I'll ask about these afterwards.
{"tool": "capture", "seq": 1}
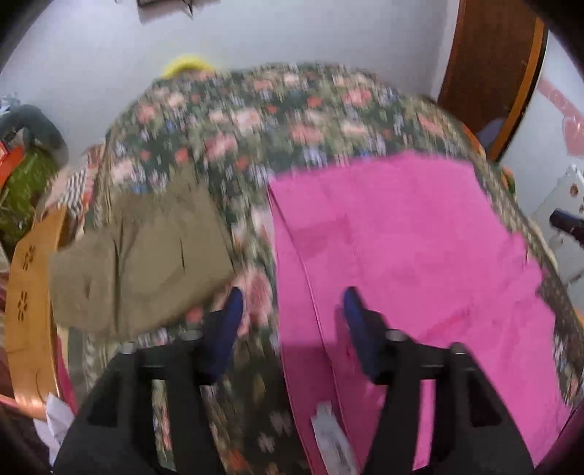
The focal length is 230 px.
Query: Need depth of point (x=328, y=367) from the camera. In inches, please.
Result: 4.9 in
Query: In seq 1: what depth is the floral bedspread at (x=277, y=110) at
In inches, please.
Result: 14.8 in
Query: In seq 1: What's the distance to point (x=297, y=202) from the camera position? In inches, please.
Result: 7.4 in
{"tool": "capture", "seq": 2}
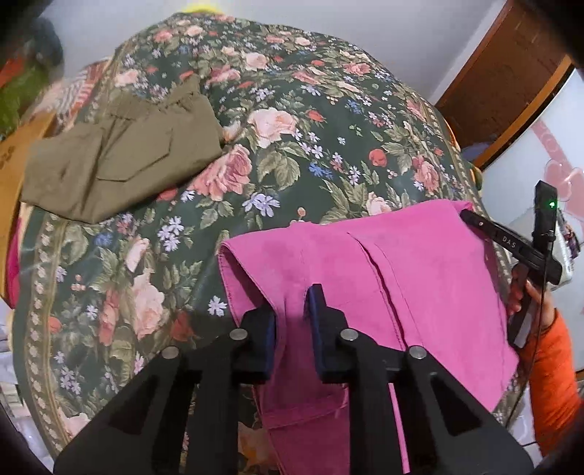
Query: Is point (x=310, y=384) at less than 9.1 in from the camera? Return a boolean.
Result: True
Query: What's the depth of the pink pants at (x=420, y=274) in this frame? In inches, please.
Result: 6.5 in
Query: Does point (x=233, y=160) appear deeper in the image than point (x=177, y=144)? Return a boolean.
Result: False
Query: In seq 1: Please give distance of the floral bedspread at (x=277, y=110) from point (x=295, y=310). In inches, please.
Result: 14.5 in
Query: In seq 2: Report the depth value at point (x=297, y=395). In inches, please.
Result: 3.6 in
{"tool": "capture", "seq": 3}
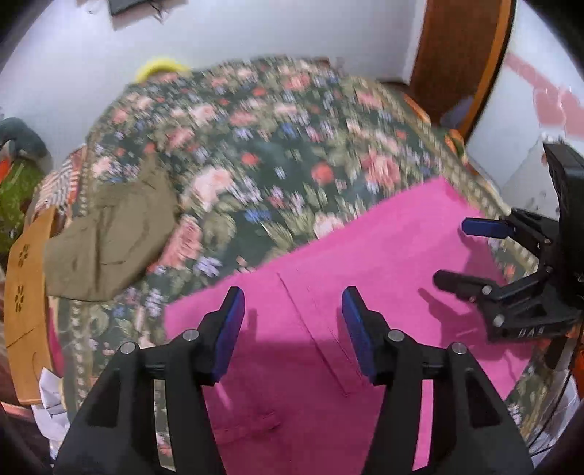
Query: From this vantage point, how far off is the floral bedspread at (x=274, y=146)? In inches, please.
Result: 10.5 in
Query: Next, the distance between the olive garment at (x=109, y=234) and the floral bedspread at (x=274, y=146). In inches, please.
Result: 12.0 in
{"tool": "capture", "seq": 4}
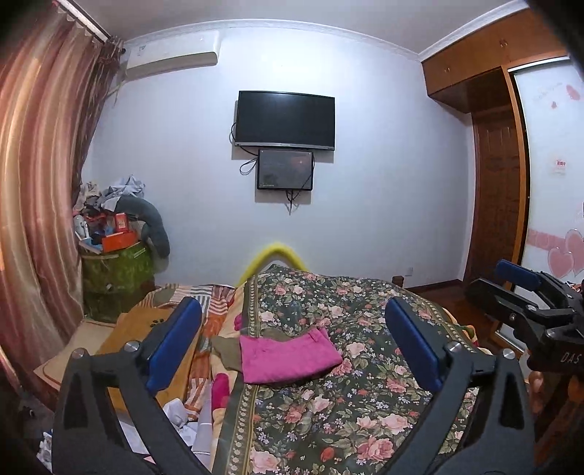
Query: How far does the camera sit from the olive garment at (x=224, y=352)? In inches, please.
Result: 21.2 in
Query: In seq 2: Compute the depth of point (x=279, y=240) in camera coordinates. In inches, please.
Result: 5.1 in
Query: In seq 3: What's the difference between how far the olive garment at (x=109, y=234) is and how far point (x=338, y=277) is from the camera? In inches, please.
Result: 4.0 in
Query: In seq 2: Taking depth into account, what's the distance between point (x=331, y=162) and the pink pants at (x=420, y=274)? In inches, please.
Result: 5.3 in
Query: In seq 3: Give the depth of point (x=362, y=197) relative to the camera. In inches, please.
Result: 9.7 in
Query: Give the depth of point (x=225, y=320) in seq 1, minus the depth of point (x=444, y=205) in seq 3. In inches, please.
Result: -5.4 in
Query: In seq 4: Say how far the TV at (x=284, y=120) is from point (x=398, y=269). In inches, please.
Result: 64.4 in
